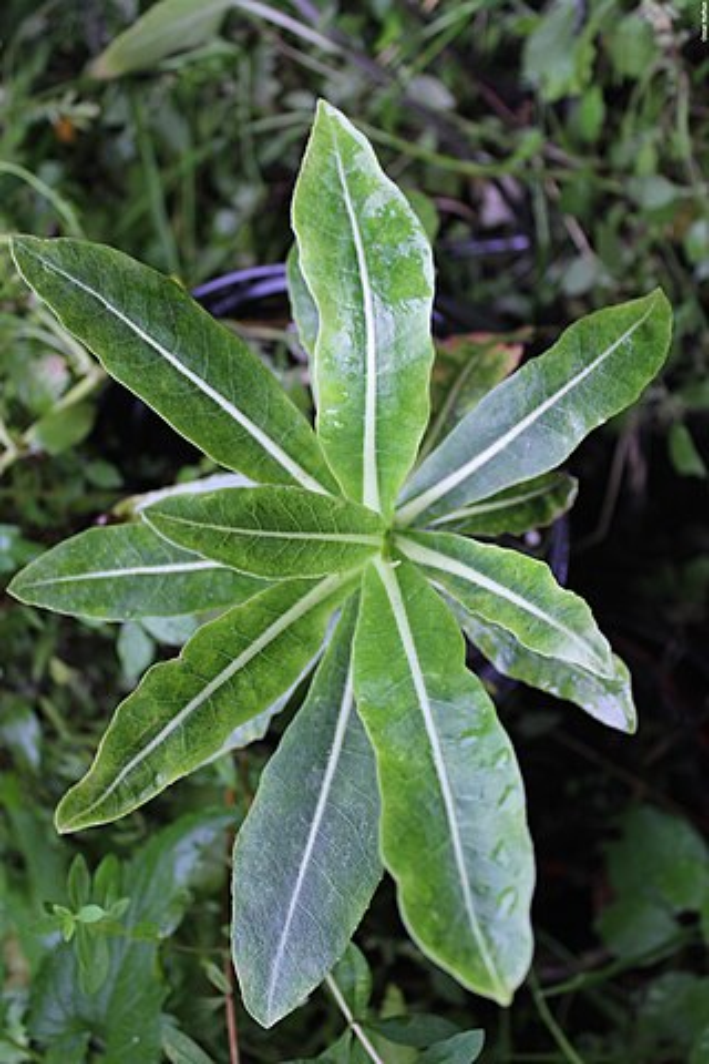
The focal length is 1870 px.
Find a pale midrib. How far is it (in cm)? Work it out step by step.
Position in the image: (439, 763)
Opposite edges: (386, 564), (501, 994)
Size in the image = √((501 - 386)² + (994 - 564)²) = 445 px
True size ≈ 11.5 cm
Distance = focal length · true size / size in the image = 1870 · 11.5 / 445 = 48.3 cm
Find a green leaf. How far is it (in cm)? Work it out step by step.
Position in the image: (444, 788)
Opposite edges: (382, 561), (497, 1000)
Size in the image = √((497 - 382)² + (1000 - 561)²) = 454 px
True size ≈ 10.7 cm
Distance = focal length · true size / size in the image = 1870 · 10.7 / 454 = 44.1 cm
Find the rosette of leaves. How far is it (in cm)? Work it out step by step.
Position in the image: (351, 564)
Opposite edges: (317, 111), (324, 976)
Size in the image = √((324 - 317)² + (976 - 111)²) = 865 px
True size ≈ 22.1 cm
Distance = focal length · true size / size in the image = 1870 · 22.1 / 865 = 47.8 cm
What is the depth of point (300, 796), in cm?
48.6
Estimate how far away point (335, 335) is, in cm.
48.5
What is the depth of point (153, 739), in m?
0.460
